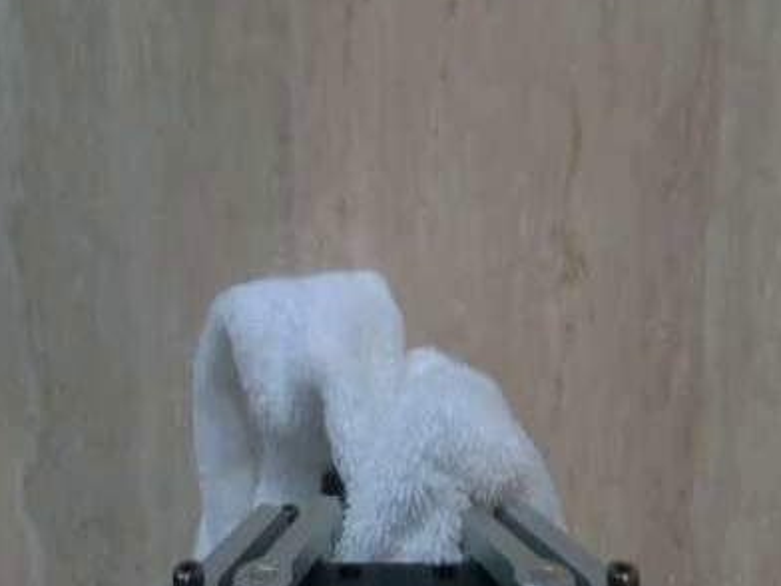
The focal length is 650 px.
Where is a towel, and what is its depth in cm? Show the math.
Position in the image: (309, 387)
Opposite edges: (194, 416), (511, 416)
Apparent span = 511 - 194 = 317 px
Physical span ~ 9.8 cm
Distance from the camera = focal length * physical span / apparent span = 650 * 9.8 / 317 = 20.1 cm
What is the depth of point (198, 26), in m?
0.239
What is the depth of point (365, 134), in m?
0.251
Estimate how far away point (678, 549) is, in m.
0.296
